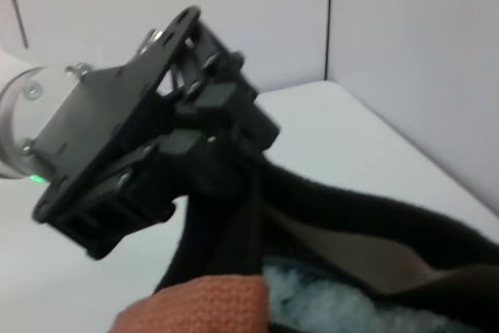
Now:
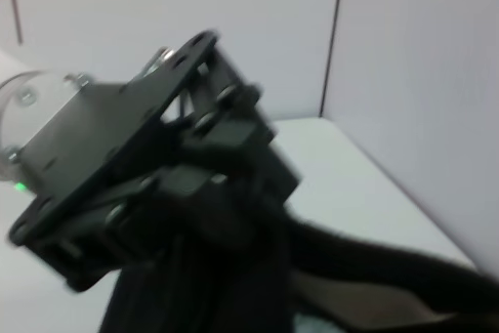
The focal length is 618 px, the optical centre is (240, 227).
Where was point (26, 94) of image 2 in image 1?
[32, 89]
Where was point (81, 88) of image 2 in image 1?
[81, 77]
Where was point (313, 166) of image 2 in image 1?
[318, 129]
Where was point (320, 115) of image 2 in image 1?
[325, 78]
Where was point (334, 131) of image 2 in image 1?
[340, 92]
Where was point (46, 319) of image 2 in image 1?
[79, 304]
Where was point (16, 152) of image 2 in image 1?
[29, 144]
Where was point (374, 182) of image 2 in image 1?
[384, 140]
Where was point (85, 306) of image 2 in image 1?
[114, 289]
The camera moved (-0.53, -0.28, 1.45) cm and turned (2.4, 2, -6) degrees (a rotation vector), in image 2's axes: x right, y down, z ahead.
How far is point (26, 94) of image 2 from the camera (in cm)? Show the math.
Match in image 1: (32, 89)
Lens distortion: small
With the camera's turn undone = (32, 89) rotated by (-2.4, -2, 6) degrees = (24, 92)
Shift in x = 24 − 26 = -2 px, too small to triangulate
Depth by eye ≈ 24.9 cm
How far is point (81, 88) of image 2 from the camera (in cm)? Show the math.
Match in image 1: (81, 77)
Lens distortion: small
With the camera's turn undone = (81, 77) rotated by (-2.4, -2, 6) degrees = (75, 86)
Shift in x = 75 − 81 = -6 px, too small to triangulate
Depth by eye ≈ 25.0 cm
